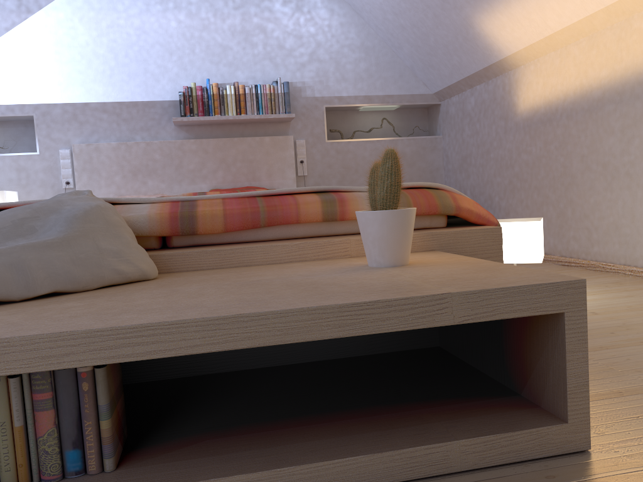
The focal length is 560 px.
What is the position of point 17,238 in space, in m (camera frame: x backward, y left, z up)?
(-1.21, 0.66, 0.01)

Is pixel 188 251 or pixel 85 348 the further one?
pixel 188 251

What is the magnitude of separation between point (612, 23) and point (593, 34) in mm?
148

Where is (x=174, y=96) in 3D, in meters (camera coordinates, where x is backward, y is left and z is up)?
(-4.31, 1.14, 1.12)

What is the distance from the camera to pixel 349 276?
3.83ft

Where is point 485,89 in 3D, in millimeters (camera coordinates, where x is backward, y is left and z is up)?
(-3999, -1179, 1089)

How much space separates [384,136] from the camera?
4980mm

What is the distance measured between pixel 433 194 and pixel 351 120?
3.33 m

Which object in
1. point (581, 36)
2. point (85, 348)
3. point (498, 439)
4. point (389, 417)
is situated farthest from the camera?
point (581, 36)

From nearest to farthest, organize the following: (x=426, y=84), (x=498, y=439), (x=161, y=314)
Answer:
(x=161, y=314) < (x=498, y=439) < (x=426, y=84)

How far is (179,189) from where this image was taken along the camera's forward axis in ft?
14.0

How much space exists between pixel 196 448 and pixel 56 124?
3848mm

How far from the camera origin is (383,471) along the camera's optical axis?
2.95 feet

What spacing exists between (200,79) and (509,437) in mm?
3963

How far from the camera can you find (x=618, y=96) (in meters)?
2.74

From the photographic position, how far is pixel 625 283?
2.55 m

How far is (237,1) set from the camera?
4.36m

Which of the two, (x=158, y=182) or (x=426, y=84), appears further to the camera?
(x=426, y=84)

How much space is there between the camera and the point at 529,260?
2229mm

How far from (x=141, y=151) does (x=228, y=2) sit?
1353 millimetres

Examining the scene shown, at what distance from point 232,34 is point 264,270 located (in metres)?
3.49

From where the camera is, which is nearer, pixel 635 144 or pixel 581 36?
pixel 635 144

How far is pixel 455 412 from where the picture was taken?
1042 millimetres
